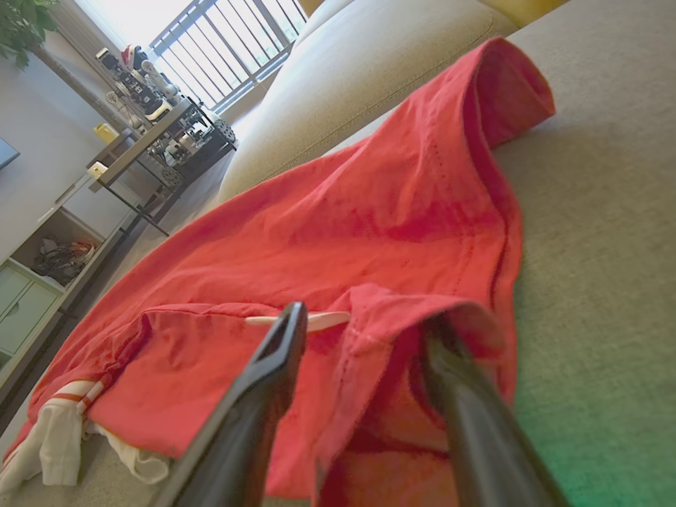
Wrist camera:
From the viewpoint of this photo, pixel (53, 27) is 274.4 cm away.
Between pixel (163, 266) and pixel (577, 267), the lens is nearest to pixel (577, 267).
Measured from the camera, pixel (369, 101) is 50.1 cm away.
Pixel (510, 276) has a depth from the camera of 11.5 cm.
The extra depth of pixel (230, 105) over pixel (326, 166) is 357.2 cm.
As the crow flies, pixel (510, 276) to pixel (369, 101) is 44.5 cm.
